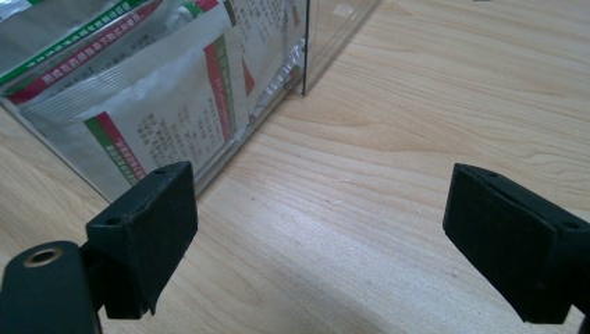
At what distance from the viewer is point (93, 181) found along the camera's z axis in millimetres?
106

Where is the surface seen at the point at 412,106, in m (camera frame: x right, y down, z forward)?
(0.083, -0.042, 0.211)

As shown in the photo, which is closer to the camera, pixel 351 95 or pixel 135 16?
pixel 135 16

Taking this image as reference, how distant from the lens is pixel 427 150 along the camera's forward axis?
187 millimetres

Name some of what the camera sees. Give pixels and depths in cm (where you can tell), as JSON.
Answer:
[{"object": "sachets", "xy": [167, 105], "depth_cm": 11.4}, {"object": "clear box", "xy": [327, 42]}]

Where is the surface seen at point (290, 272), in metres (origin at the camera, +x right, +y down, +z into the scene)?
(-0.002, 0.049, 0.141)

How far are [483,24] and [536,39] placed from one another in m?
0.045

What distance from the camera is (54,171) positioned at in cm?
17.0

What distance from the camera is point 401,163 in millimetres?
180

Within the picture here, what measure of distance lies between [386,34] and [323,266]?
217 millimetres

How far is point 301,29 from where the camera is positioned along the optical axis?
17.6cm

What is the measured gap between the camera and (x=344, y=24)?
0.886 ft

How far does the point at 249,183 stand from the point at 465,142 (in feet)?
0.451

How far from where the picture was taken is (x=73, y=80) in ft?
0.290

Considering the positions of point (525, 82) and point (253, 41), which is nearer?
point (253, 41)

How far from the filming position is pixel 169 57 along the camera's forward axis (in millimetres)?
109

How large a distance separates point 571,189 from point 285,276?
0.169m

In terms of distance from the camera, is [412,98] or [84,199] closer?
[84,199]
